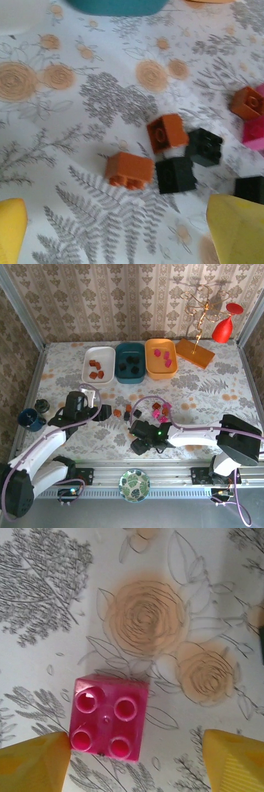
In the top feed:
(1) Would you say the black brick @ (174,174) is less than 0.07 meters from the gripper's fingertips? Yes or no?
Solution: No.
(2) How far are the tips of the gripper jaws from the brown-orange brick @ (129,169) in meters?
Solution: 0.087
